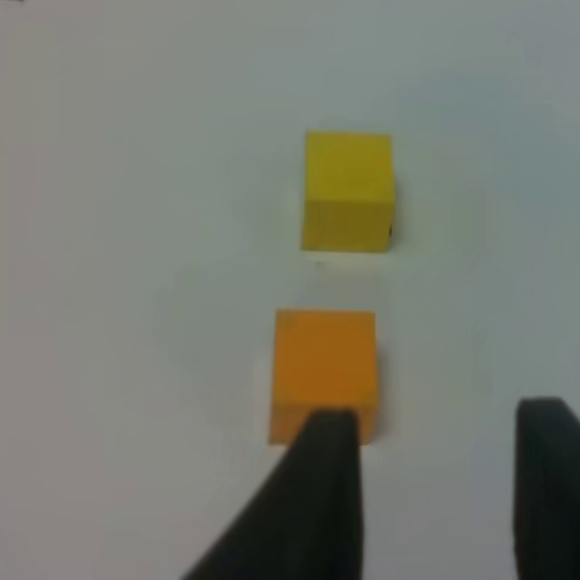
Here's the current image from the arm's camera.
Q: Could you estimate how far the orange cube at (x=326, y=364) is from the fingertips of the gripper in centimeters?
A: Approx. 23.8 centimetres.
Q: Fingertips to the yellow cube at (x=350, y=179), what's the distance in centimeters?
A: Approx. 29.3 centimetres.
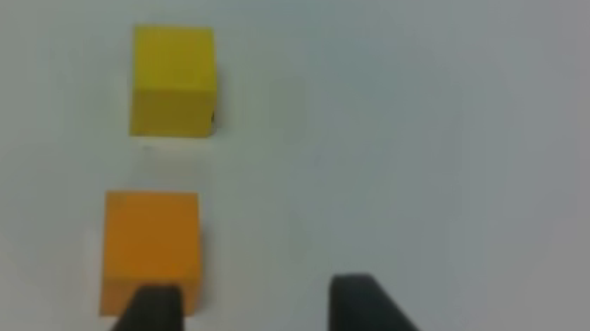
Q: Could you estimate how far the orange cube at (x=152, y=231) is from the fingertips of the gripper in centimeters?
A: Approx. 24.0 centimetres.
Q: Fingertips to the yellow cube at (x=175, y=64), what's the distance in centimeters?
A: Approx. 29.5 centimetres.
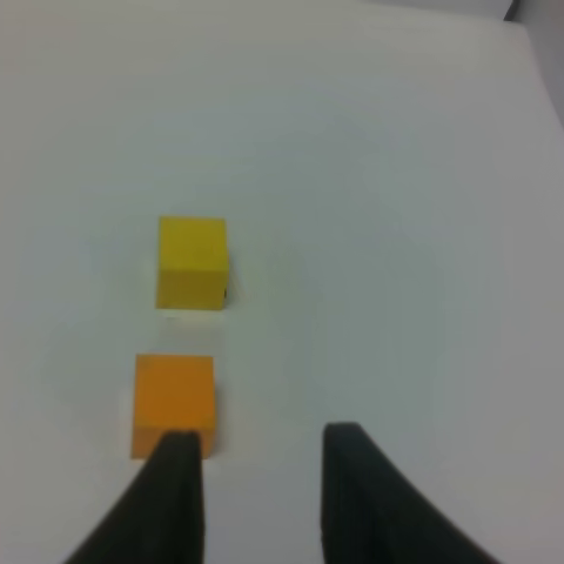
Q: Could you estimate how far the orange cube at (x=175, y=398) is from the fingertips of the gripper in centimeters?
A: Approx. 23.7 centimetres.
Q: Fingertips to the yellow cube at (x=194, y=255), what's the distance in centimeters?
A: Approx. 29.2 centimetres.
